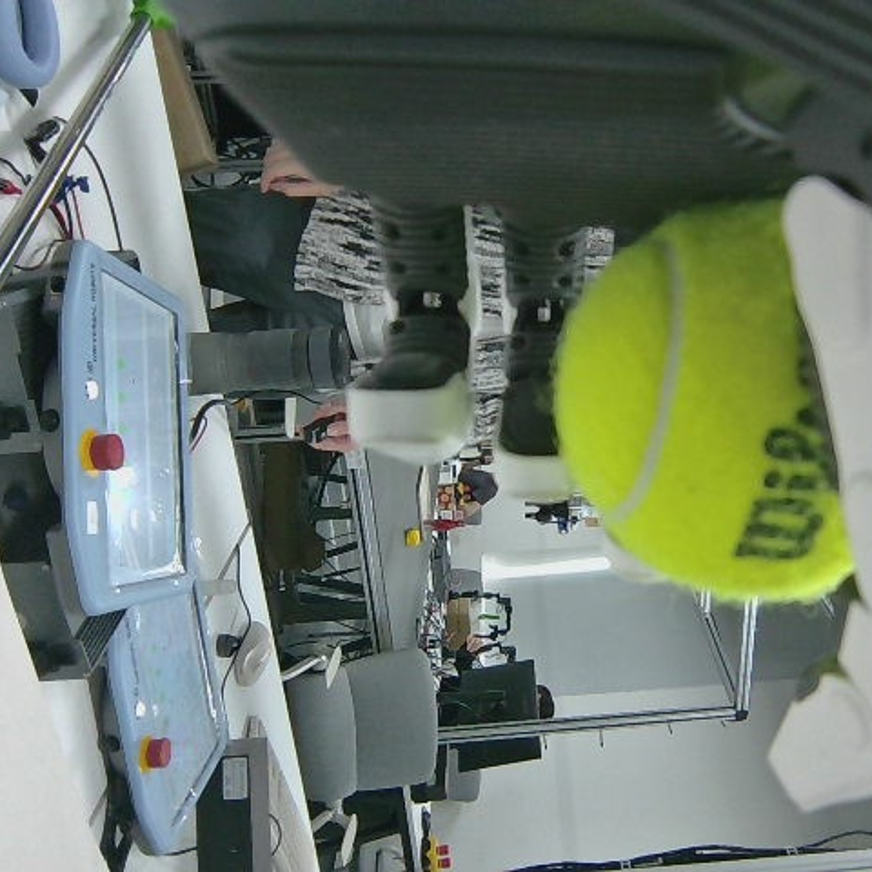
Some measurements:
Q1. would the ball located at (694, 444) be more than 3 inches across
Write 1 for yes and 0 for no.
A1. 0

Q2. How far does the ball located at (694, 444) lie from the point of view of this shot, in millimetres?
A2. 105 millimetres.

